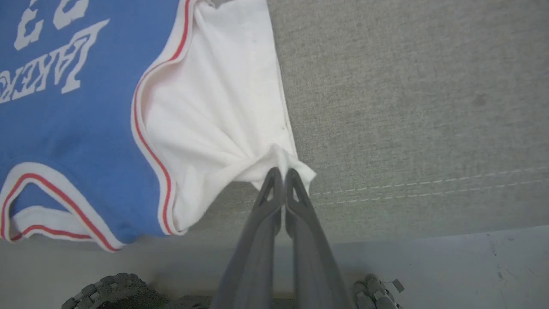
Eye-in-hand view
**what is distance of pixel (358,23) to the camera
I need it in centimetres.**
11.5 cm

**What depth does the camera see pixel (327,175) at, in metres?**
0.138 m

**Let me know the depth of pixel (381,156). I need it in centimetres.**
13.0 cm

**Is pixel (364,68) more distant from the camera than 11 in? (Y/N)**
N

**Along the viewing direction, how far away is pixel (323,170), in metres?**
0.138 m

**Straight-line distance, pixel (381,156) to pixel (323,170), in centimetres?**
3.6 cm

